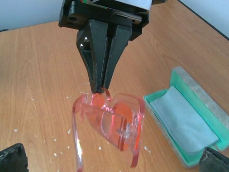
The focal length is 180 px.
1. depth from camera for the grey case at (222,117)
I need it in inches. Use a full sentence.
From where the picture was taken, the grey case at (222,117) is about 10.7 in away.
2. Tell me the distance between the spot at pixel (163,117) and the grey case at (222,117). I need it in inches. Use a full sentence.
The distance of the spot at pixel (163,117) from the grey case at (222,117) is about 4.5 in.
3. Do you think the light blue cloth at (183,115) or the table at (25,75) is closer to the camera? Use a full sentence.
In this photo, of the light blue cloth at (183,115) and the table at (25,75), the one closer to the camera is the light blue cloth.
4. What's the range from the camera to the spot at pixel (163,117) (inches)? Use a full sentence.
The spot at pixel (163,117) has a depth from the camera of 14.4 in.
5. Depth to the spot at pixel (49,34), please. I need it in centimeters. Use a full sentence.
Measured from the camera, the spot at pixel (49,34) is 58.9 cm away.
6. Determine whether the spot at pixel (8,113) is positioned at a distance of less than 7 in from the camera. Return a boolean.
false
